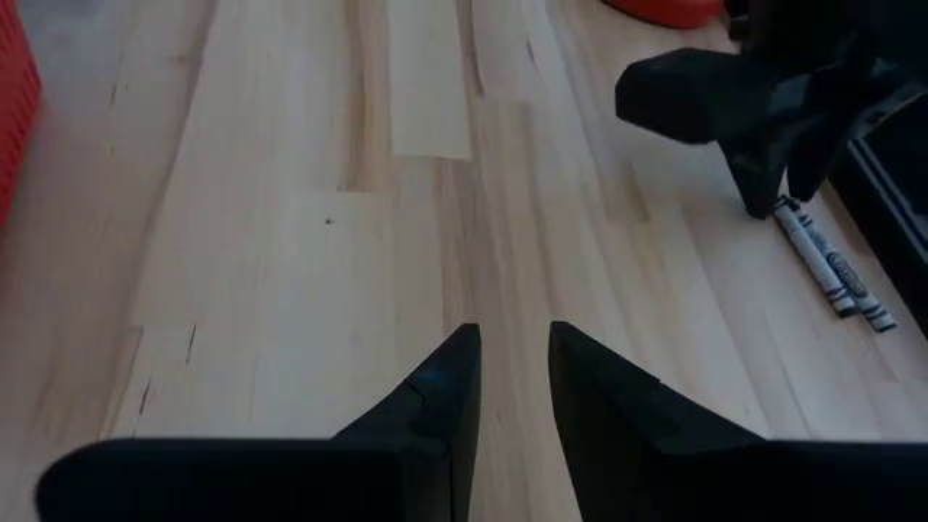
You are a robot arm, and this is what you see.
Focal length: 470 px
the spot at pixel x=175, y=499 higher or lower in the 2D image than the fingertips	lower
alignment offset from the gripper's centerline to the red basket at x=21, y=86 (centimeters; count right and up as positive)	-18.5, 5.7
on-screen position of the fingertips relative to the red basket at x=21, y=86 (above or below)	below
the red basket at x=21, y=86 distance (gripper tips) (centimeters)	21.6
